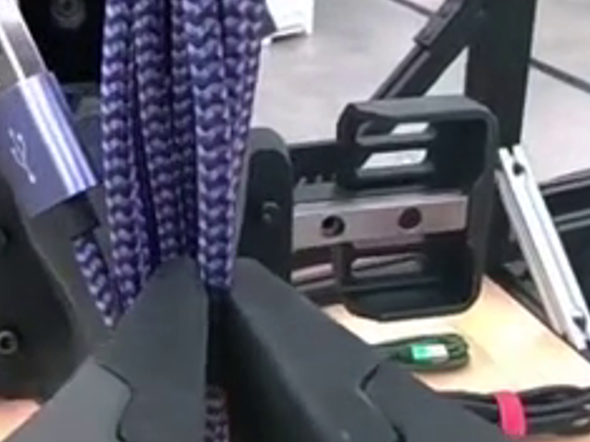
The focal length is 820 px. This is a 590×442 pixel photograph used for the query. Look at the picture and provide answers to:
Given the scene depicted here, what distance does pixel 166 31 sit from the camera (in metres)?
0.100

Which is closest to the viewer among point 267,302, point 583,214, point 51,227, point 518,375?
point 267,302

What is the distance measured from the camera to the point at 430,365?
59.4 centimetres

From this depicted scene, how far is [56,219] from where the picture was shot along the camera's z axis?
0.158 meters

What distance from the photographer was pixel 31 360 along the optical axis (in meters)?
0.178

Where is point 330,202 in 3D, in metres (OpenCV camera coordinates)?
(0.008, -0.005, 0.207)

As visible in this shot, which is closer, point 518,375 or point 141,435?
point 141,435

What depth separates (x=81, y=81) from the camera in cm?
19.5

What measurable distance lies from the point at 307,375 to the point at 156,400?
0.014 meters

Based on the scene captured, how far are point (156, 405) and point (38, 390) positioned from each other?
0.125 m

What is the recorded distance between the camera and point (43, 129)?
15.9 cm

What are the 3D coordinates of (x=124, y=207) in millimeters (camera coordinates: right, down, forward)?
(-22, -2, 104)

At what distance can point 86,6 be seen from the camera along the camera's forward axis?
18.8 cm

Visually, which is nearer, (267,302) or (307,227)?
(267,302)

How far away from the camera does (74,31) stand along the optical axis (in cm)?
19.0

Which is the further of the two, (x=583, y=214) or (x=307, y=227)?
(x=583, y=214)

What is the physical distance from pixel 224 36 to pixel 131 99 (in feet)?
0.048

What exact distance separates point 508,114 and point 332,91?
268.3 centimetres

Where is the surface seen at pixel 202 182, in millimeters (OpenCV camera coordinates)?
(-12, -5, 101)

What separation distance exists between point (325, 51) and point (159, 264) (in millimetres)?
3674

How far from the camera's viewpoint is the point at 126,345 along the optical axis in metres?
0.078

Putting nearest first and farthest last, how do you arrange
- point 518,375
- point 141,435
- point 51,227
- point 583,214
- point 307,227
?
point 141,435 → point 51,227 → point 307,227 → point 518,375 → point 583,214
